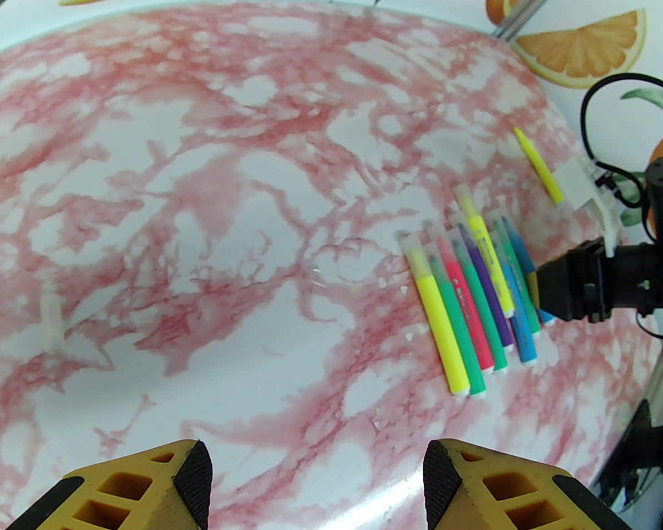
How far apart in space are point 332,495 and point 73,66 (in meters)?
0.423

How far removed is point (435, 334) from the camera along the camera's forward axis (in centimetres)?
27.8

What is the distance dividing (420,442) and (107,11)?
21.22 inches

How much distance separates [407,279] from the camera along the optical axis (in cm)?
29.3

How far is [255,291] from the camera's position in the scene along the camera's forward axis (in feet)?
0.807

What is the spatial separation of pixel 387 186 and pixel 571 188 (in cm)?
16.8

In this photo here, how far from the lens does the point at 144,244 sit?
0.748 feet

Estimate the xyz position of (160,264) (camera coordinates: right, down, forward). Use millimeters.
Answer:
(-110, -1, 228)

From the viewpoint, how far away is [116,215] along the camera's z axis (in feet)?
0.745

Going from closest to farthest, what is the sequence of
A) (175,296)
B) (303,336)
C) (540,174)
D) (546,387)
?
(175,296), (303,336), (546,387), (540,174)

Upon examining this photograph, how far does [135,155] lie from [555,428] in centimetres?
45.6

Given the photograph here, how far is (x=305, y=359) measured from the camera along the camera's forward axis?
242mm

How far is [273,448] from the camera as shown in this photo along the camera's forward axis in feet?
0.699

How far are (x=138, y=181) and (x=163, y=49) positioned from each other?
6.32 inches

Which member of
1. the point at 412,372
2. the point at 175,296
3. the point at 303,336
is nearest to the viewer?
the point at 175,296

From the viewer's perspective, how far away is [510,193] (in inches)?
15.40

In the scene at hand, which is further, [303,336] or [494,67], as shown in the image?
[494,67]

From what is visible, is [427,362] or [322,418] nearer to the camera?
[322,418]

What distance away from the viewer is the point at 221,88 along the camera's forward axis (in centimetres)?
29.6

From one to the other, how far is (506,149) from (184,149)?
375mm

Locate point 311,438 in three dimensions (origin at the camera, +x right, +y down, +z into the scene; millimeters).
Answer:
(-12, 111, 224)

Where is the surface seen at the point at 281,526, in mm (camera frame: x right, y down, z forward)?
(-30, 166, 195)

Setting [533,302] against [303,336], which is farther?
[533,302]
